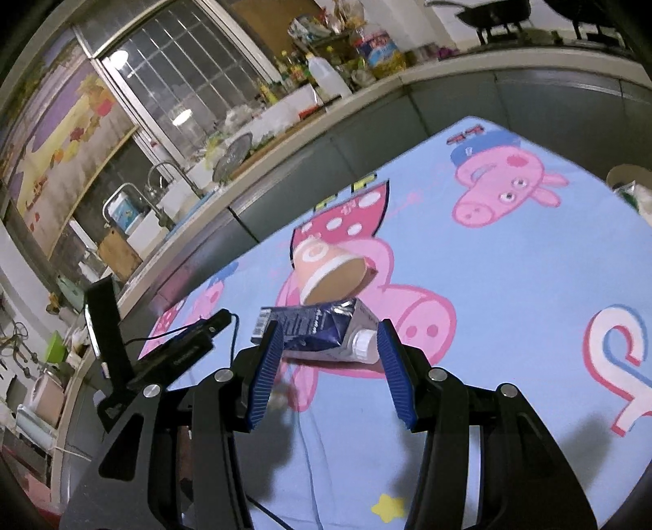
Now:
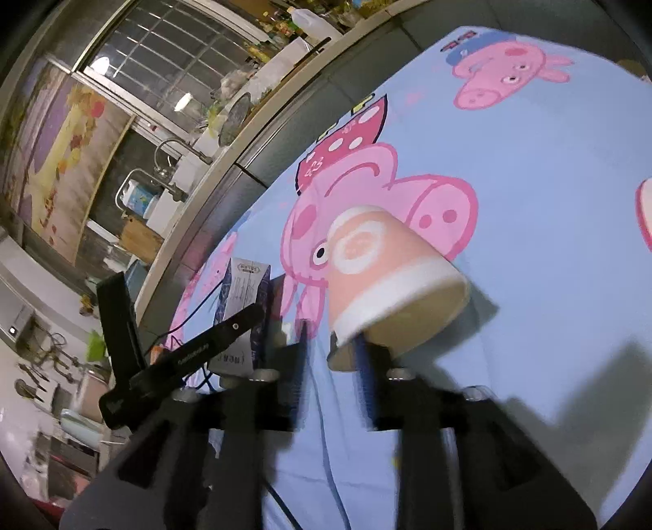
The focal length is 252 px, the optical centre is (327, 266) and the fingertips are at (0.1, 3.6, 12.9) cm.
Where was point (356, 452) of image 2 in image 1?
[343, 497]
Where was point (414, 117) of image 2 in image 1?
[413, 220]
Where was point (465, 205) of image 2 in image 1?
[446, 323]
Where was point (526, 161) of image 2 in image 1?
[502, 289]
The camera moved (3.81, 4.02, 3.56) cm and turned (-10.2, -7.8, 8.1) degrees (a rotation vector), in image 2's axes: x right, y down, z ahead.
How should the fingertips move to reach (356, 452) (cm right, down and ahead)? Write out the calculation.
Same point in image 1: (343, 497)
Lens distortion: too large to triangulate
Depth by eye ≈ 12.6 cm
Right of the camera ≈ 1.8 cm
Down from the camera ≈ 11.7 cm
Offset = (right, down, depth) - fingertips = (1.8, 11.7, 12.6) - (0.1, 3.6, 12.9) = (1.7, 8.1, -0.3) cm
If I closed now, would that point be between the fingertips? no
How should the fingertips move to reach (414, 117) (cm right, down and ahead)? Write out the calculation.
Same point in image 1: (413, 220)
Lens distortion: too large to triangulate
Depth by eye ≈ 23.8 cm
Right of the camera ≈ 9.9 cm
Down from the camera ≈ -17.0 cm
Offset = (right, down, depth) - fingertips = (9.9, -17.0, 23.8) - (0.1, 3.6, 12.9) = (9.8, -20.6, 10.9) cm
If I closed now, would that point be between the fingertips? no
